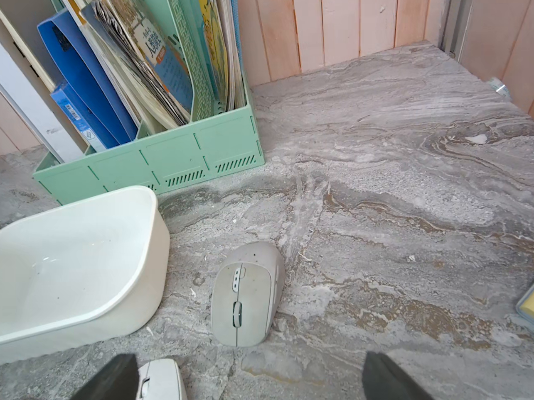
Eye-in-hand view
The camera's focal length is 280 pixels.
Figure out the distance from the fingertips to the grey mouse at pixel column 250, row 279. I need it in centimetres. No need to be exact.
The grey mouse at pixel column 250, row 279 is 17 centimetres away.
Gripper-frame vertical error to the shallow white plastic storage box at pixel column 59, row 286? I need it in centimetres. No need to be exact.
Go 16 centimetres down.
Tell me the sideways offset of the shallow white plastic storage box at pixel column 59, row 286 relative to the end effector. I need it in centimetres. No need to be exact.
26 centimetres left.
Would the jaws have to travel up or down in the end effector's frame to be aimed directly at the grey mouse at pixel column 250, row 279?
It's down.
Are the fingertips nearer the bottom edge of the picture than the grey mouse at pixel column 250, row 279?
Yes.
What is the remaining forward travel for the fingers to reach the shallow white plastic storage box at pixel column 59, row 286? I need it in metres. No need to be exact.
Approx. 0.22 metres.
